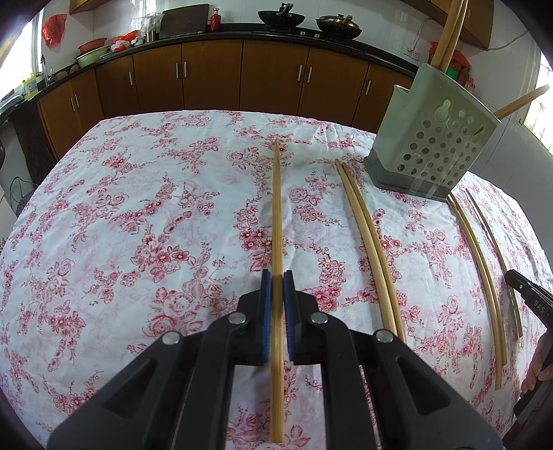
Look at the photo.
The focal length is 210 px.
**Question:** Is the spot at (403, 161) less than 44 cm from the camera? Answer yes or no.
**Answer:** yes

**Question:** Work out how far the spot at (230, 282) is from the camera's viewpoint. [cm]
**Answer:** Estimated at 12.9 cm.

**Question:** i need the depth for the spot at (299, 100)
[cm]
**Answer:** About 118.5 cm.

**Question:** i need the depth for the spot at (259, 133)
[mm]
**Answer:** 250 mm, roughly.

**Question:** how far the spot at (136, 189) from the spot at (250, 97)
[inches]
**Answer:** 50.1 in

